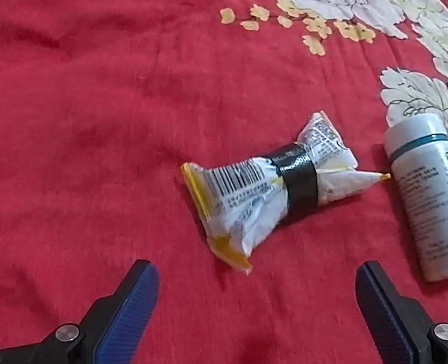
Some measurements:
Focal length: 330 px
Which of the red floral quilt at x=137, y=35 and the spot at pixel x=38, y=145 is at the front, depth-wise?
The spot at pixel x=38, y=145, I think.
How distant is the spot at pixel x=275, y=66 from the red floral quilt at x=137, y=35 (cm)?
10.3 cm
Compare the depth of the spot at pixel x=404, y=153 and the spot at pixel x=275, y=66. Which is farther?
Looks like the spot at pixel x=275, y=66.
